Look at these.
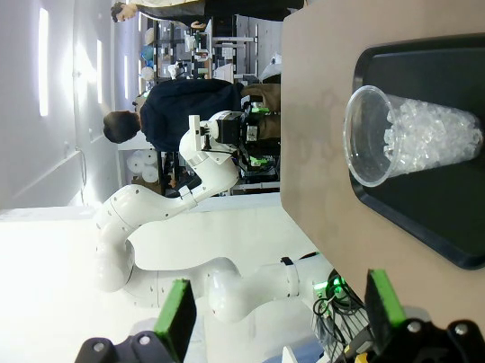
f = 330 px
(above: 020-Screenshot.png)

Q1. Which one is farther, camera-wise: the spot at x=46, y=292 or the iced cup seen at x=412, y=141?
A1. I think the spot at x=46, y=292.

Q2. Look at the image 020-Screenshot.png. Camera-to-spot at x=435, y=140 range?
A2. The depth is 0.263 meters.

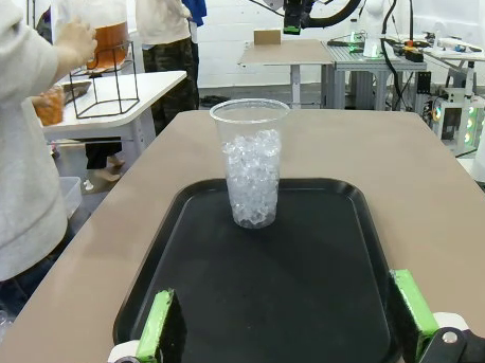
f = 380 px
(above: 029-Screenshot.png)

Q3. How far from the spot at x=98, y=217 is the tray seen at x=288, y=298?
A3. Just about 0.306 meters.

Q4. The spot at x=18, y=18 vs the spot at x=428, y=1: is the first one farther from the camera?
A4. no

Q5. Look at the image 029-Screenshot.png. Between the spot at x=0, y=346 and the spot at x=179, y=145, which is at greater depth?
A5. The spot at x=179, y=145 is farther.

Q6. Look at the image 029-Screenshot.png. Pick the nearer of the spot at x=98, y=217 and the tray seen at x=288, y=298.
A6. The tray seen at x=288, y=298.

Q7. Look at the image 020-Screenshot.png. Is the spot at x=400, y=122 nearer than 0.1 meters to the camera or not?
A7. no

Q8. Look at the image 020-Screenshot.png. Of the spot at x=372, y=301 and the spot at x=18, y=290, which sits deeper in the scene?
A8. The more distant is the spot at x=18, y=290.

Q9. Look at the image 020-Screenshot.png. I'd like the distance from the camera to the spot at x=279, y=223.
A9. The depth is 2.029 meters.

